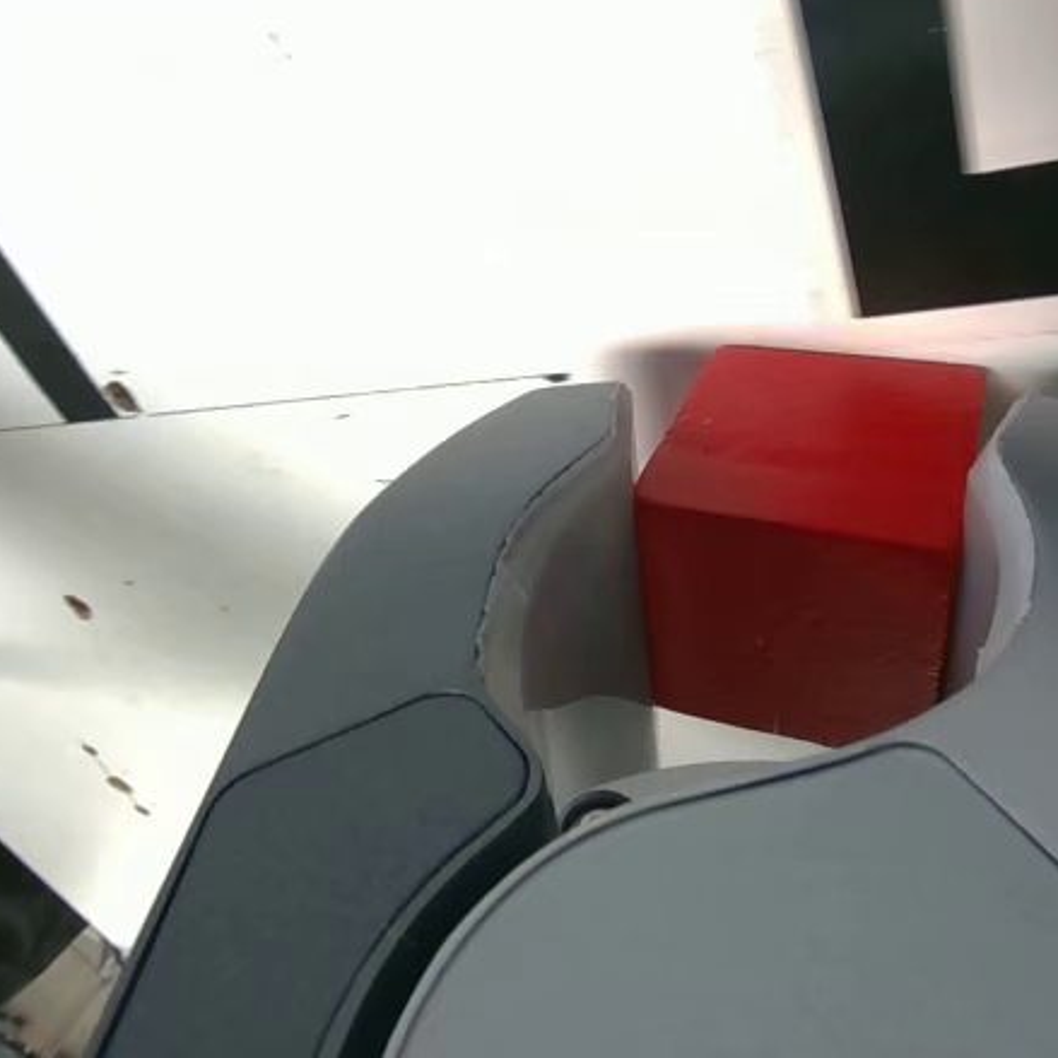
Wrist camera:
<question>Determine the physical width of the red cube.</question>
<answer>About 1.5 in.</answer>
